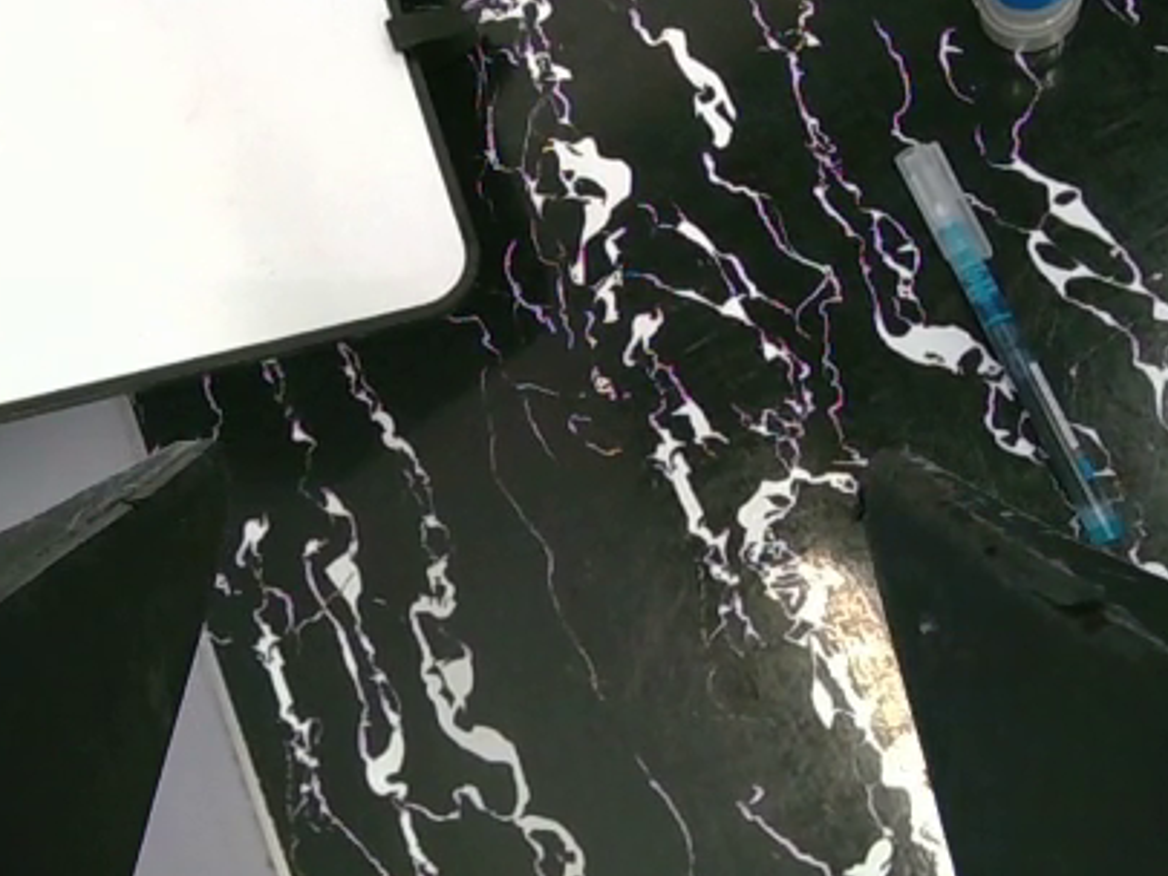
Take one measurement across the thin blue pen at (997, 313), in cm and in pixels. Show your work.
Physical size ≈ 14.4 cm
Endpoints: (914, 146), (1114, 545)
Size in pixels = sqrt((1114 - 914)^2 + (545 - 146)^2) = 446 px
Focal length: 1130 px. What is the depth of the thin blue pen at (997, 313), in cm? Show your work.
Depth = focal length * physical size / size in pixels = 1130 * 14.4 / 446 = 36.5 cm
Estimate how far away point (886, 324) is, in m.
0.387
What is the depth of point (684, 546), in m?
0.405
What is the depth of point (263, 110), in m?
0.414
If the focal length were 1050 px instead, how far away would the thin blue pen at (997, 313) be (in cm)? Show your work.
Depth = focal length * physical size / size in pixels = 1050 * 14.4 / 446 = 33.9 cm
